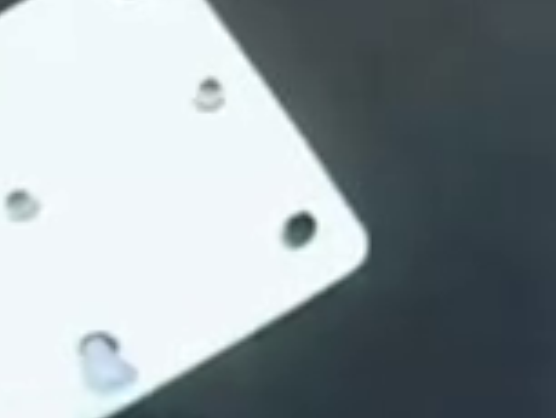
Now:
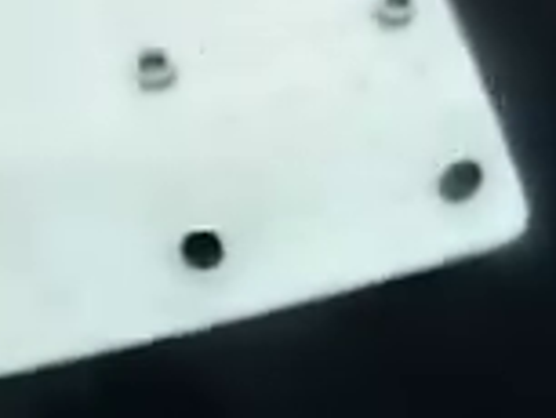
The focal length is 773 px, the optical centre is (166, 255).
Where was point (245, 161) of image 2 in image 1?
[114, 262]
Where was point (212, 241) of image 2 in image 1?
[104, 338]
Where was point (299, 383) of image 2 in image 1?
out of view
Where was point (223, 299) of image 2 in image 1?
[129, 382]
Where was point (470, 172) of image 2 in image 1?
[305, 221]
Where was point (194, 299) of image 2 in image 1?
[105, 389]
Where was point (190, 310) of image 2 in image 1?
[105, 398]
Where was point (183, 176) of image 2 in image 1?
[66, 288]
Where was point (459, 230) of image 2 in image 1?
[310, 271]
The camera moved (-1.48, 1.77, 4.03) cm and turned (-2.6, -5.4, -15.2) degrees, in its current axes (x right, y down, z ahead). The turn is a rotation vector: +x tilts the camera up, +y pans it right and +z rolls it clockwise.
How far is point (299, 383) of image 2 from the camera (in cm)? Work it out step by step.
Same point in image 1: out of view, so can't triangulate
Depth by eye ≈ 22.0 cm
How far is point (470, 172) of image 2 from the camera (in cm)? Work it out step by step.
Same point in image 1: (305, 221)
Lens distortion: too large to triangulate
Depth by eye ≈ 21.6 cm
